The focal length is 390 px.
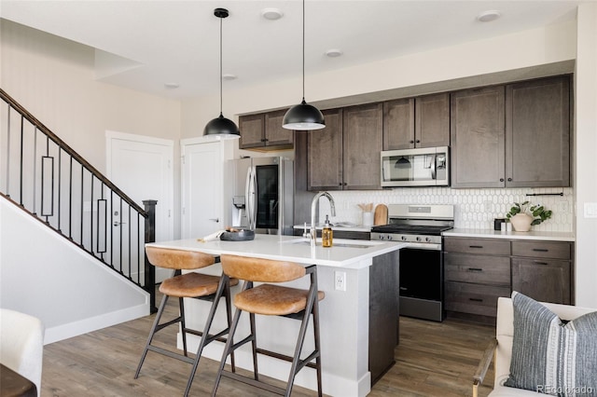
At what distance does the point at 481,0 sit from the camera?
302 centimetres

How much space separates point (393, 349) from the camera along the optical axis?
9.60 ft

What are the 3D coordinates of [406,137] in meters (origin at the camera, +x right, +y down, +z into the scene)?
(1.21, -0.69, 4.42)

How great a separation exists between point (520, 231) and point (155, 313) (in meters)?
3.92

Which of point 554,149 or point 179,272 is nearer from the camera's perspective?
point 179,272

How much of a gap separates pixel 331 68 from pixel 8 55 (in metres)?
3.60

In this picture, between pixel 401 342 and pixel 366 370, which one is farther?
pixel 401 342

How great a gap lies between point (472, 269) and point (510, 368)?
2.27 meters

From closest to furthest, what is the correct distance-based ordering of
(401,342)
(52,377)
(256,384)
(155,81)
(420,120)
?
(256,384) → (52,377) → (401,342) → (420,120) → (155,81)

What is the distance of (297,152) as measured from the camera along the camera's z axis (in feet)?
17.0

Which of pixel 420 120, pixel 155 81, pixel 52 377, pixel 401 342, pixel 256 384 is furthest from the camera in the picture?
pixel 155 81

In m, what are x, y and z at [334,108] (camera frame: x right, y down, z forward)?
(0.45, -1.13, 4.93)

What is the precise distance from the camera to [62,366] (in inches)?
115

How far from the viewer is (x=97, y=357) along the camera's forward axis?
3102 millimetres

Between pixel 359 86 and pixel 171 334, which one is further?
pixel 359 86

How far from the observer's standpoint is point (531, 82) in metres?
3.80

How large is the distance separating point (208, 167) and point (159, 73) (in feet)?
5.14

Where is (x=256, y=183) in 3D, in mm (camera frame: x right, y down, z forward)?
(-554, -201, 5133)

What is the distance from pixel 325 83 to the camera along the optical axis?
468cm

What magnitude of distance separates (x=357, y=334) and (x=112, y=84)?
4.74 metres

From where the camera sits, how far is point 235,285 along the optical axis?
9.65 ft

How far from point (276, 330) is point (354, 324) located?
63 cm

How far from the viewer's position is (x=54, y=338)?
343 cm
